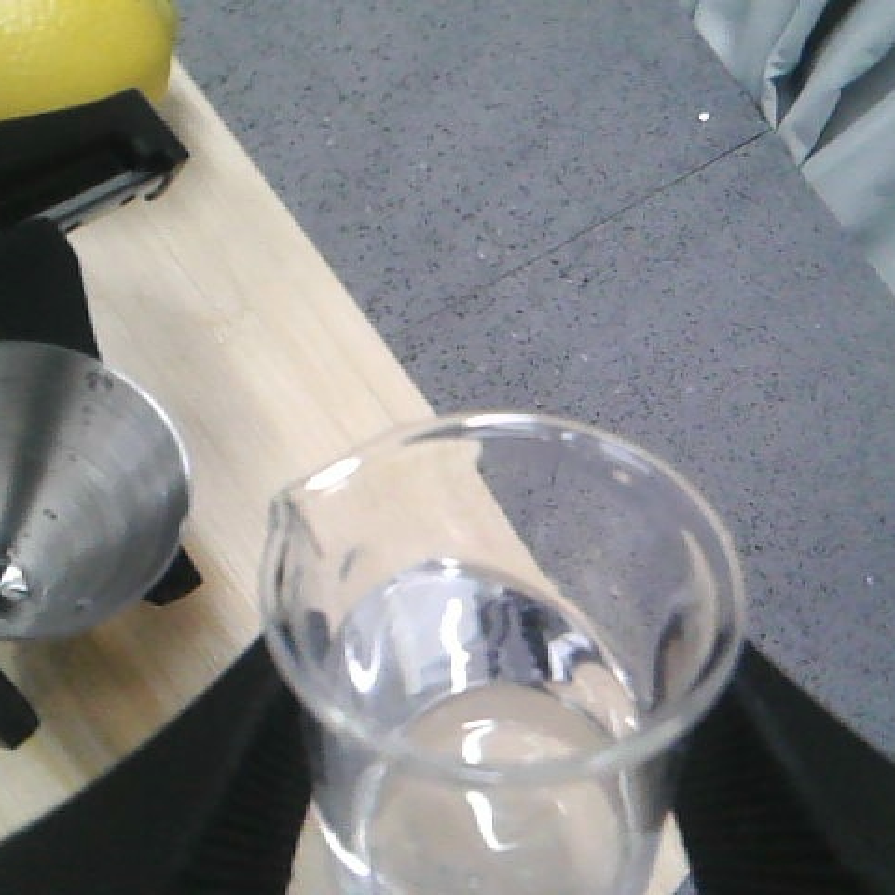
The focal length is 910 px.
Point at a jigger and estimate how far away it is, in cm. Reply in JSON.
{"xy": [34, 489], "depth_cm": 14.7}
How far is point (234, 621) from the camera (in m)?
0.271
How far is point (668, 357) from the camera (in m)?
0.428
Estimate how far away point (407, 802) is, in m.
0.103
